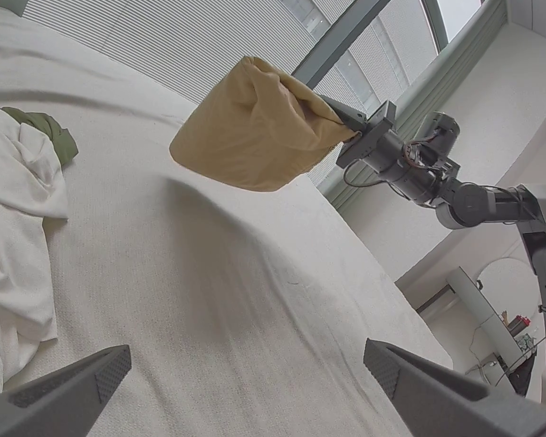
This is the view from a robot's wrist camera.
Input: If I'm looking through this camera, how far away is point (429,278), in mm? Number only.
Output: 2209
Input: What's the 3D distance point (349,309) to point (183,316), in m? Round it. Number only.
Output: 0.39
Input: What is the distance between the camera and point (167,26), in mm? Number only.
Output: 848
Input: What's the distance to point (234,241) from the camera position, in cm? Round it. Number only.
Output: 39
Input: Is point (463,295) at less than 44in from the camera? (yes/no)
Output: no
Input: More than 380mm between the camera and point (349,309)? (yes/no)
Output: yes
